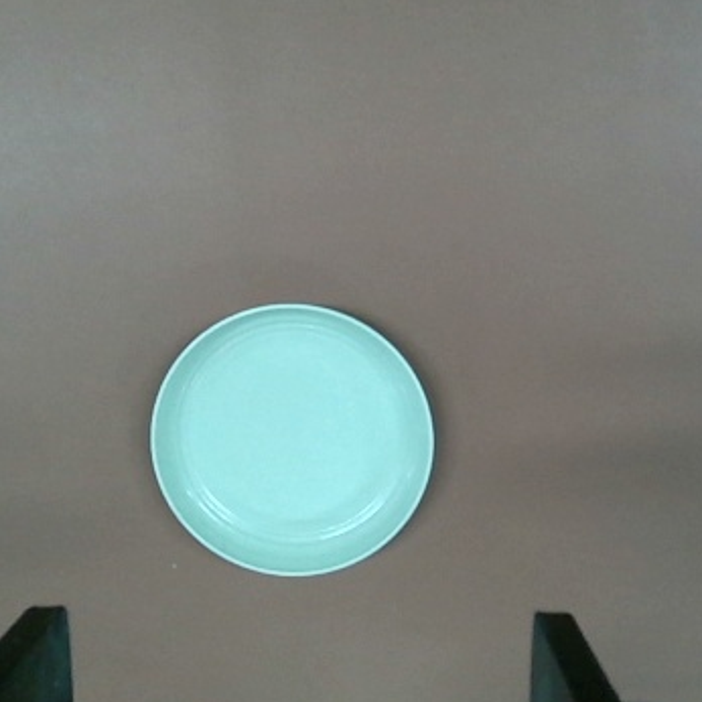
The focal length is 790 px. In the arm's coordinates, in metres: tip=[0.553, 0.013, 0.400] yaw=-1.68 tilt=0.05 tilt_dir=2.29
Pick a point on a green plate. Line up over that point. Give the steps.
Green plate: at (289, 416)
Where the gripper would land: (359, 343)
Error right in the picture ≈ -0.051 m
Error up in the picture ≈ -0.055 m
Picture right, in the arm's axes = (cos(yaw), sin(yaw)) = (cos(-1.68), sin(-1.68)) = (-0.109, -0.994)
Picture up, in the arm's axes = (-sin(yaw), cos(yaw)) = (0.994, -0.109)
Move = error right * picture right + error up * picture up = -0.051 * (-0.109, -0.994) + (-0.055) * (0.994, -0.109) = (-0.049, 0.057) m
New position = tip + move = (0.553, 0.013) + (-0.049, 0.057) = (0.504, 0.070) m
Distance to move = sqrt((-0.049)^2 + 0.057^2) = 0.075 m
Lined up before moving (within 0.02 m)? 0.075 >= 0.02, so no
